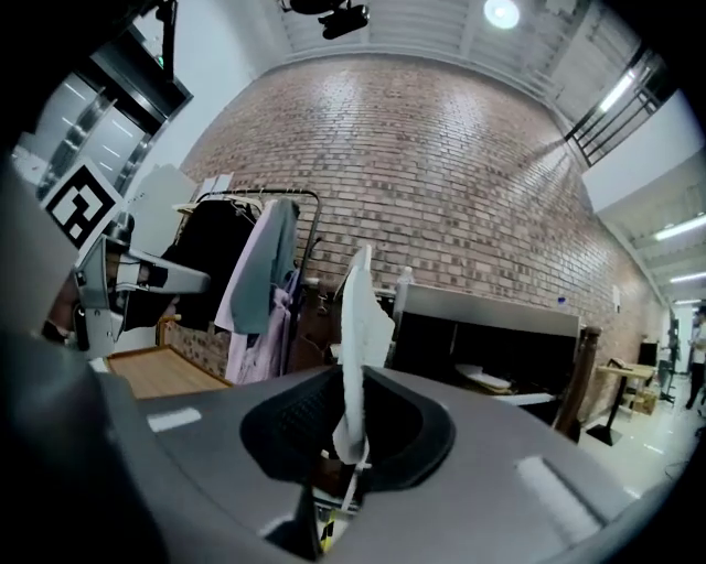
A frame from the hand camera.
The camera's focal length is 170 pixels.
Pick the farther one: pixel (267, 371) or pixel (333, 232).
pixel (333, 232)
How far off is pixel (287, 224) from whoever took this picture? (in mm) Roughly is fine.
660mm
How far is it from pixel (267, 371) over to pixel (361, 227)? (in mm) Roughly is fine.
871mm
